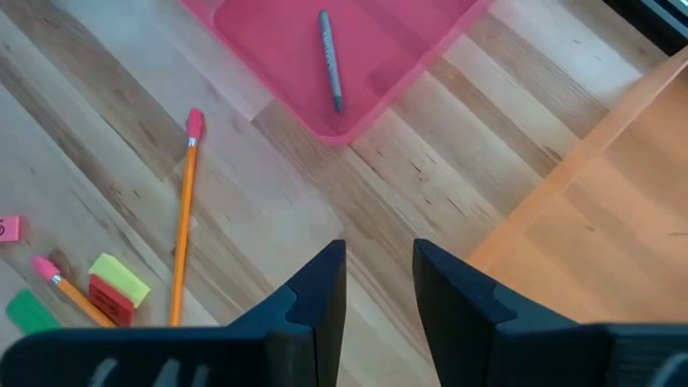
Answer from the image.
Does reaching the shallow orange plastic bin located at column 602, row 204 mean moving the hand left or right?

To grasp the shallow orange plastic bin located at column 602, row 204, the jaws have to slide right.

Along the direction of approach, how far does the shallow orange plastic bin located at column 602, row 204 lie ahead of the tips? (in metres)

The approach-axis offset between the TCP and the shallow orange plastic bin located at column 602, row 204 is 0.157 metres.

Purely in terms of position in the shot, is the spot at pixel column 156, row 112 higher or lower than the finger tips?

In the shot, the spot at pixel column 156, row 112 appears higher than the finger tips.

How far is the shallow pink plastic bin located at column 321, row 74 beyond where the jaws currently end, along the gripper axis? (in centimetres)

Only counting the approach direction, the shallow pink plastic bin located at column 321, row 74 is forward of the fingertip plane by 21.0 centimetres.

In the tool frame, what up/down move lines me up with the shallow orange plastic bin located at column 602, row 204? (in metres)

For the arm to point straight at the shallow orange plastic bin located at column 602, row 204, its up/down shift in the tool frame is 0.047 metres down.

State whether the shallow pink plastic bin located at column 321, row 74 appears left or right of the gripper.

For alignment with the shallow pink plastic bin located at column 321, row 74, the direction of travel is left.

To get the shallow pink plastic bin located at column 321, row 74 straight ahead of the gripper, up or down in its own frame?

To aim directly at the shallow pink plastic bin located at column 321, row 74, the end effector must shift, in its own frame, up.

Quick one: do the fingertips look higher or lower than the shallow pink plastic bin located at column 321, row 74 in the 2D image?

In the 2D image, the fingertips appear lower than the shallow pink plastic bin located at column 321, row 74.

